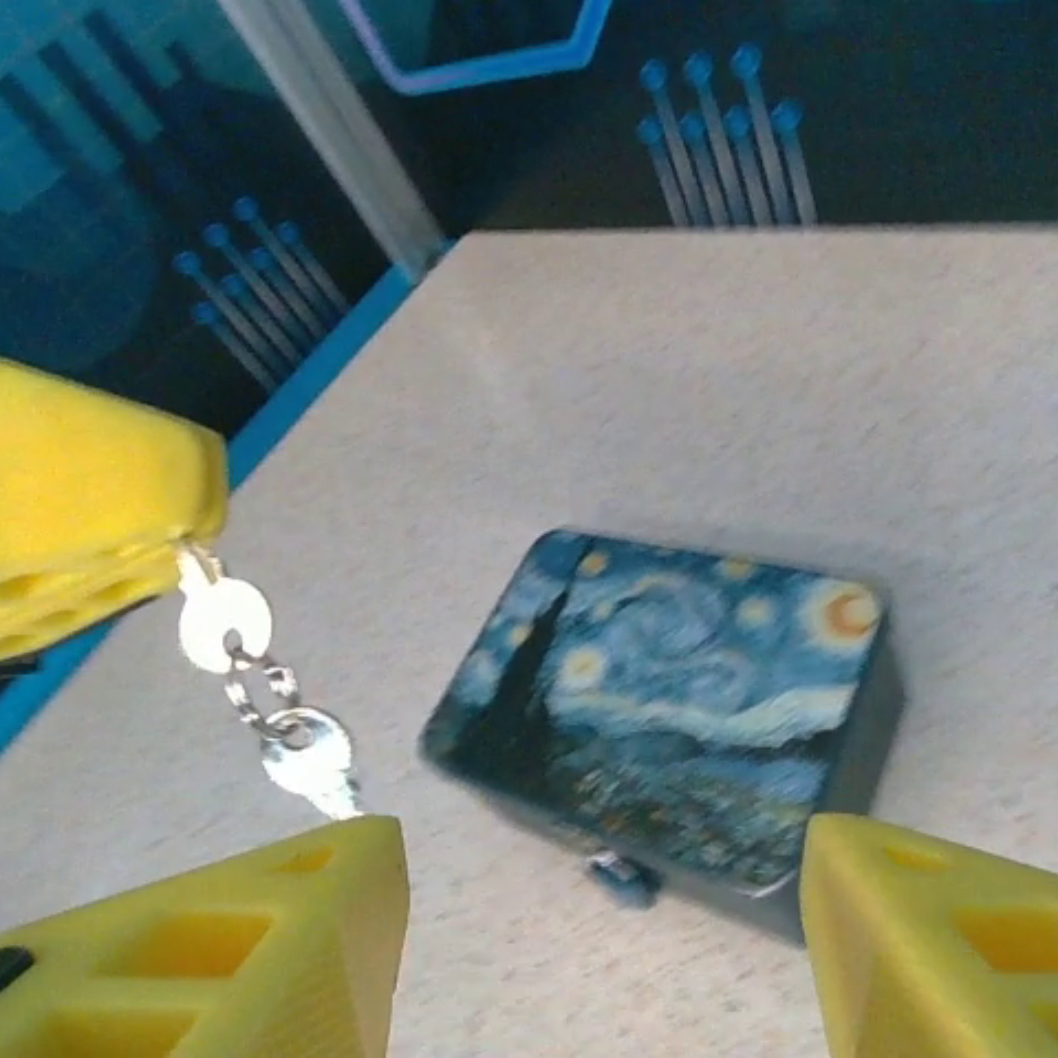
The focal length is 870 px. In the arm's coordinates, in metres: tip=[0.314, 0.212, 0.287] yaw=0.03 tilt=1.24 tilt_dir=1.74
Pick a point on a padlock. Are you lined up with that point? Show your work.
Padlock: pixel (620, 880)
Where the gripper would land if lowered vertically: below the image
Gap right in the image: about -0.090 m
Gap up in the image: about 0.101 m
Image right, in the arm's axes = (cos(yaw), sin(yaw)) = (cos(0.03), sin(0.03)) = (1.000, 0.030)
Image up, in the arm's axes = (-sin(yaw), cos(yaw)) = (-0.030, 1.000)
Move = gap right * image right + gap up * image up = -0.090 * (1.000, 0.030) + 0.101 * (-0.030, 1.000) = (-0.093, 0.098) m
Target = tip + move = (0.314, 0.212) + (-0.093, 0.098) = (0.221, 0.310) m
Length of the move = sqrt((-0.093)^2 + 0.098^2) = 0.135 m
Lined up (within 0.02 m)? 0.135 >= 0.02, so no
